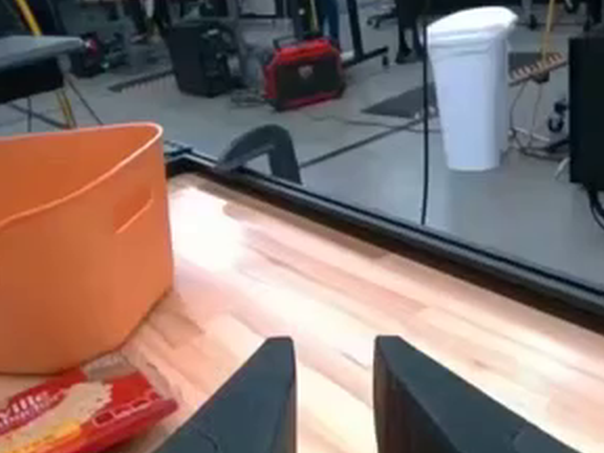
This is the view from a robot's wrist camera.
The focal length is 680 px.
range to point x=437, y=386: 8.6 centimeters
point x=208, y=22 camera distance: 450.3 centimeters
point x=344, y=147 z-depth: 327.7 centimeters
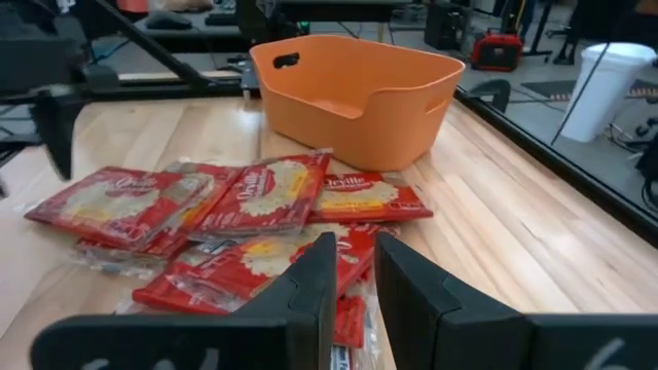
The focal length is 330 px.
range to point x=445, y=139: 52.1 centimeters
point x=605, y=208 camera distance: 37.8 centimeters
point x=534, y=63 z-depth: 382.1 centimeters
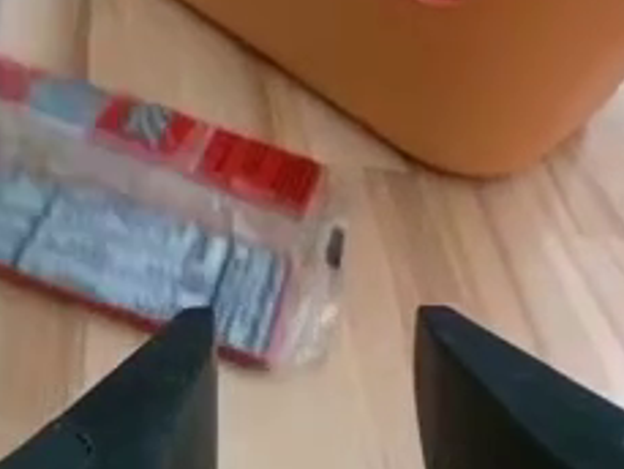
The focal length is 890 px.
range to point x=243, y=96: 38.3 centimeters
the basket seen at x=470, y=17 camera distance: 31.6 centimeters
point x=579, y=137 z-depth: 43.4 centimeters
